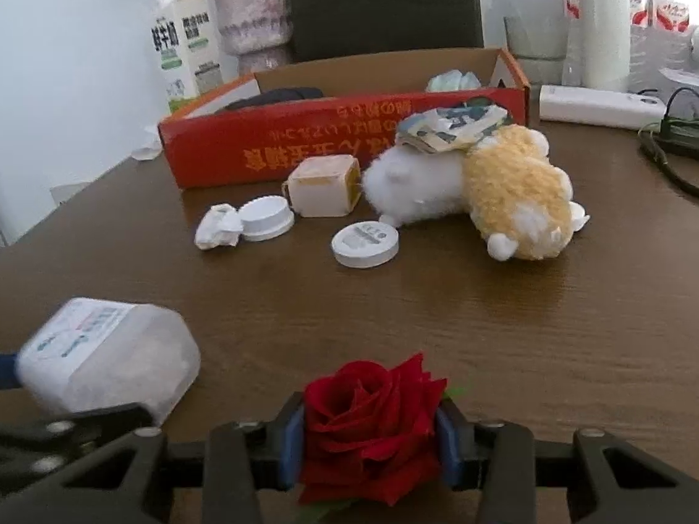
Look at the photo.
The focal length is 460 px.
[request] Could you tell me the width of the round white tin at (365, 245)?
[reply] 4.2 centimeters
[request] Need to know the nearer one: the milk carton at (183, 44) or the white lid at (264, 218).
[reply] the white lid
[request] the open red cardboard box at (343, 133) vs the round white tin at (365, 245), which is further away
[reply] the open red cardboard box
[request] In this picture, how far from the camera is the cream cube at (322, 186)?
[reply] 31.4 centimeters
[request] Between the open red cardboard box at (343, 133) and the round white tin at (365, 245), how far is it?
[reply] 13.0 centimeters
